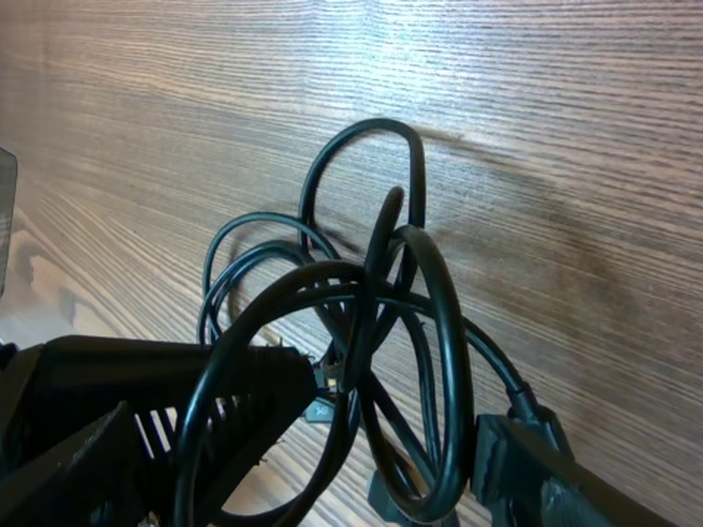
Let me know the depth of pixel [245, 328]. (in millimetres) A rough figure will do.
Estimated at 125 millimeters.
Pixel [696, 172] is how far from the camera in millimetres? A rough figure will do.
177 millimeters, roughly.
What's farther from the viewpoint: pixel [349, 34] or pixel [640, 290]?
Pixel [349, 34] is deeper.
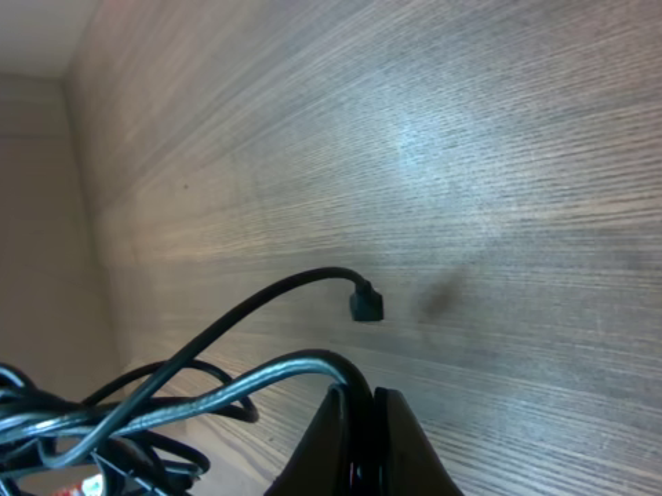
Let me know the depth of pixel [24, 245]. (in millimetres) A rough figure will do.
Estimated at 868 millimeters.
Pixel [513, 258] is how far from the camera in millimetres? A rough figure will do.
232 millimeters, roughly.
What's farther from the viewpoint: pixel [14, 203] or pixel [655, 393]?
Pixel [14, 203] is deeper.
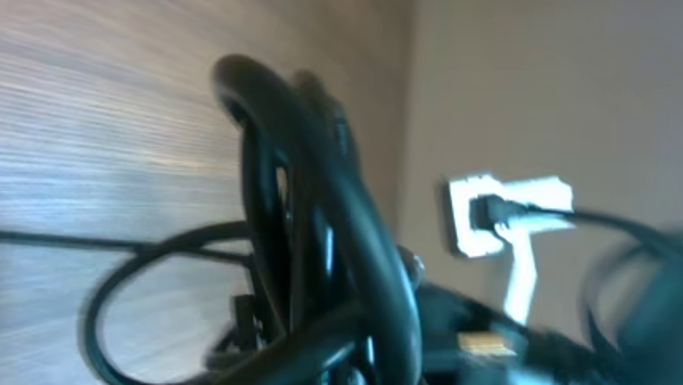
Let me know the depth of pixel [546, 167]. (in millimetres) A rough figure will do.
Estimated at 854 millimeters.
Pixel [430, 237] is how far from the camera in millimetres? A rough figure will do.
924 millimeters, roughly.
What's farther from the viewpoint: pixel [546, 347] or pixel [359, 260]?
Pixel [546, 347] is deeper.
